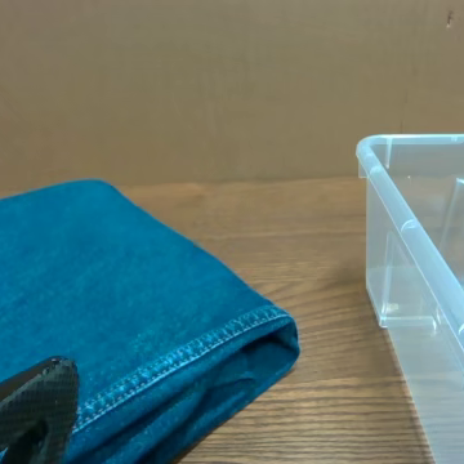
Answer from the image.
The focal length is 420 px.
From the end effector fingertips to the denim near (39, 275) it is 268 millimetres.
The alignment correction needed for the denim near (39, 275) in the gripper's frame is 172 millimetres left and 88 millimetres down.
